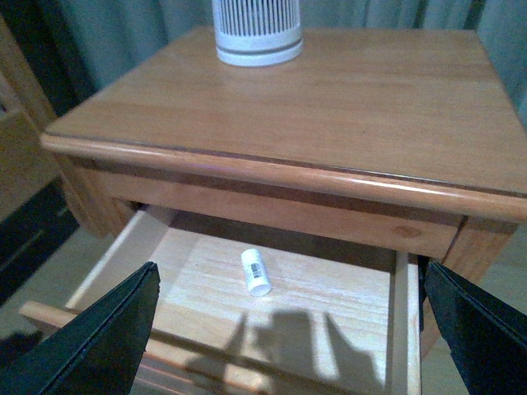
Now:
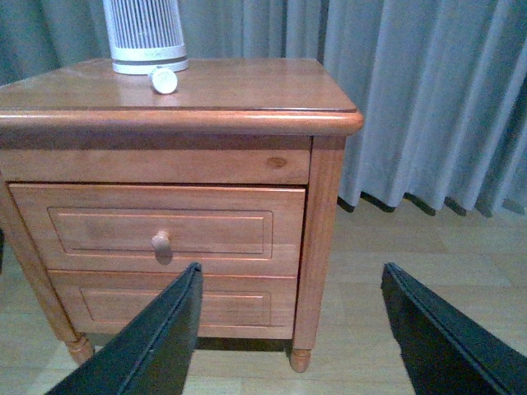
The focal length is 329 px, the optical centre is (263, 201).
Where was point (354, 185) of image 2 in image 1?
hidden
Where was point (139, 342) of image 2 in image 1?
on the gripper
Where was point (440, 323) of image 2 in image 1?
on the gripper
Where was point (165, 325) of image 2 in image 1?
on the gripper
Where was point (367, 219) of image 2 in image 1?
hidden
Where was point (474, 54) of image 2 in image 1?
out of view
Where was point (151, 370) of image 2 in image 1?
on the gripper
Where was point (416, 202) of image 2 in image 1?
out of view
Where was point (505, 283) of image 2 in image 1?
out of view
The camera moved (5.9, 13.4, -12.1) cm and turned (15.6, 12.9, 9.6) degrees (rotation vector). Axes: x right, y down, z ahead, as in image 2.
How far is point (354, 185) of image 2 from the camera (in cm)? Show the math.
Match in image 1: hidden, so can't triangulate
Depth by eye ~ 104.9 cm
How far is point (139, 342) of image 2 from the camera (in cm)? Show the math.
Match in image 1: it moves with the camera, so can't triangulate
Depth by eye ~ 7.3 cm
